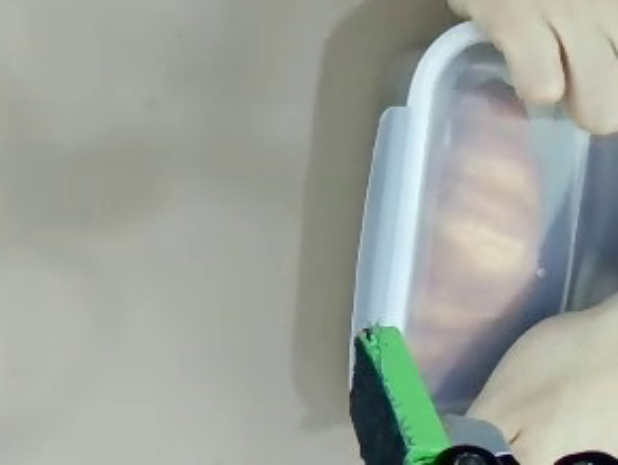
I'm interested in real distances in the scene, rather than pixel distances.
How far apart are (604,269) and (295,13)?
0.624 feet

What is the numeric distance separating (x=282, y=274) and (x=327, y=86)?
0.08 meters

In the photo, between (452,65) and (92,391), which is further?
(92,391)

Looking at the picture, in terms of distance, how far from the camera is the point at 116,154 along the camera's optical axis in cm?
29.3

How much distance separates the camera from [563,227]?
348 mm

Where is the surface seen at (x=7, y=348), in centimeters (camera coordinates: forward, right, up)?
(30.1, -12.3, -5.0)

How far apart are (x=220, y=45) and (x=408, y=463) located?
218 millimetres

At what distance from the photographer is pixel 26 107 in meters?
0.28

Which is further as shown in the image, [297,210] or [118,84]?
[297,210]

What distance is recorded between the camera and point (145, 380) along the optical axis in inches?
12.64

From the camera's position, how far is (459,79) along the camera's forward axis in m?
0.31

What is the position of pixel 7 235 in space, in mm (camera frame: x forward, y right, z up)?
(289, -118, -3)

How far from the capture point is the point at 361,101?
0.32 m

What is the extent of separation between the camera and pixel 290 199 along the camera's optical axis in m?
0.32

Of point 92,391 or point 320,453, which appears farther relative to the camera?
point 320,453

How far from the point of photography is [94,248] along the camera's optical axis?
0.30 meters

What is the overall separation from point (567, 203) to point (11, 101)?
25.0cm
